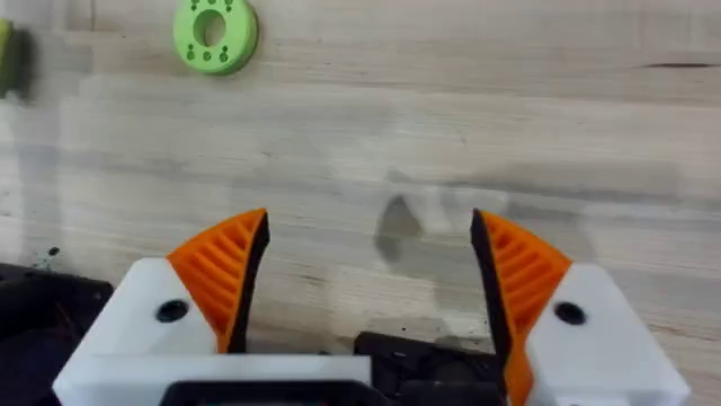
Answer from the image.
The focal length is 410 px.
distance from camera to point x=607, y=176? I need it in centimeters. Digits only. 37.5
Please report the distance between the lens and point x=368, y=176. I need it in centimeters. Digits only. 42.0
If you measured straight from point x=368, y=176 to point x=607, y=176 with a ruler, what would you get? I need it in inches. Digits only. 8.7
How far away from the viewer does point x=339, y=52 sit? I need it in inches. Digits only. 16.6
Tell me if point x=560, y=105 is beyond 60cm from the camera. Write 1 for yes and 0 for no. 0
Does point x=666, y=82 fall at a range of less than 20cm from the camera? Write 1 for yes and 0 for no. 0
